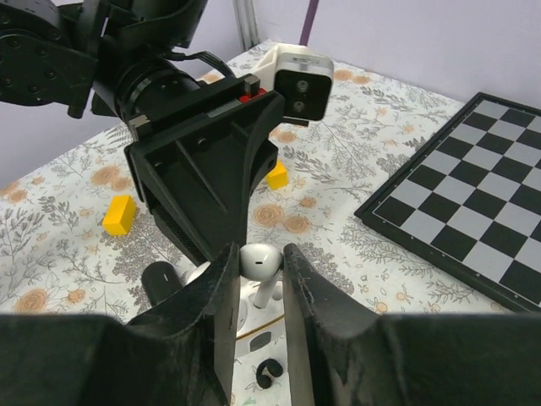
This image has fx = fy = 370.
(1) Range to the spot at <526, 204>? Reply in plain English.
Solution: The camera is 41.1 cm from the spot at <526, 204>.
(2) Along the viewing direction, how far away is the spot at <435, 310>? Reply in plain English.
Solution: Around 36.3 cm.
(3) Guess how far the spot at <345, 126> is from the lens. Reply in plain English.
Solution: Roughly 57.8 cm from the viewpoint.
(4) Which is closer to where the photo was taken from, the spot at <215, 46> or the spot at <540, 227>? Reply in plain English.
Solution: The closer one is the spot at <540, 227>.
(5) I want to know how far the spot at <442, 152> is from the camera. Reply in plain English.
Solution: Approximately 48.2 cm.
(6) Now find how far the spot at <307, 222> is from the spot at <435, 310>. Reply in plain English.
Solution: 17.3 cm or so.
